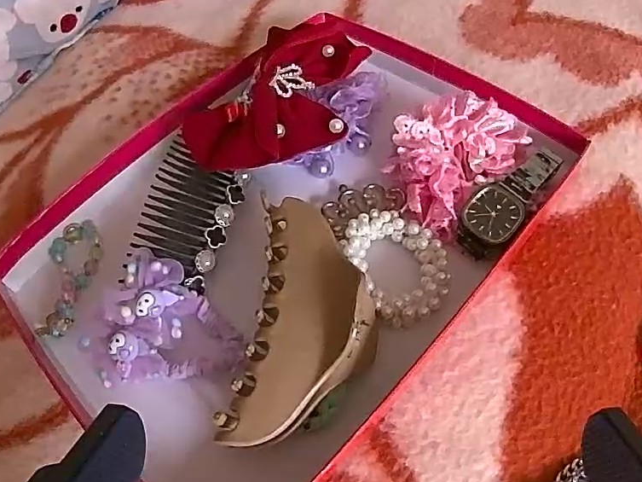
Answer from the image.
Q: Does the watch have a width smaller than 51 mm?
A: Yes.
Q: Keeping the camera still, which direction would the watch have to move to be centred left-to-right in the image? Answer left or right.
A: Left.
